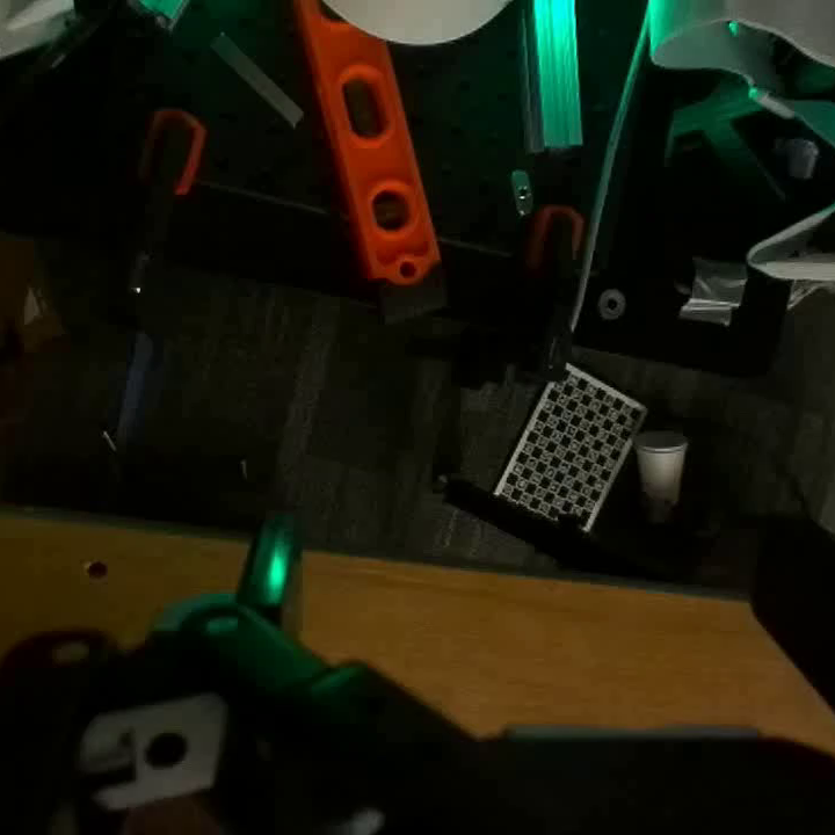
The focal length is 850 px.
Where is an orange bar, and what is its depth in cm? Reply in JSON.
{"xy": [386, 158], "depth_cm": 46.1}
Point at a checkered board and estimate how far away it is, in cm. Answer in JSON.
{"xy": [575, 449], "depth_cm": 155.3}
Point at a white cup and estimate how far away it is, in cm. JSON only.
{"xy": [660, 464], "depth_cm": 154.4}
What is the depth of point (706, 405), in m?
1.627
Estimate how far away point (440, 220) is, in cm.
50.1
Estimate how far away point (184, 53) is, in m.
0.460
